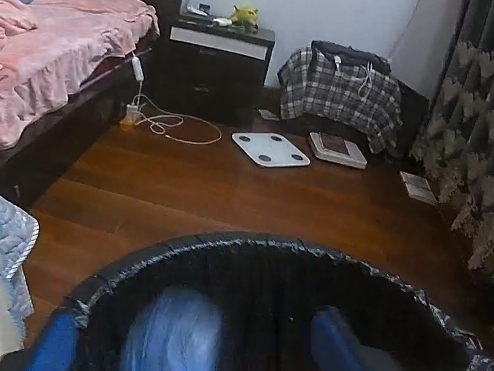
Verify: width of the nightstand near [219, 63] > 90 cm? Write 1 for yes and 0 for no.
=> 0
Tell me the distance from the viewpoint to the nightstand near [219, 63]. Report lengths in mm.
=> The depth is 1699 mm.
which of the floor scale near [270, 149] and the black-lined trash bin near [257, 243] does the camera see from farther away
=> Probably the floor scale.
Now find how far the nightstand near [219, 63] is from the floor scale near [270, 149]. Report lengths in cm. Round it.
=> Roughly 46 cm.
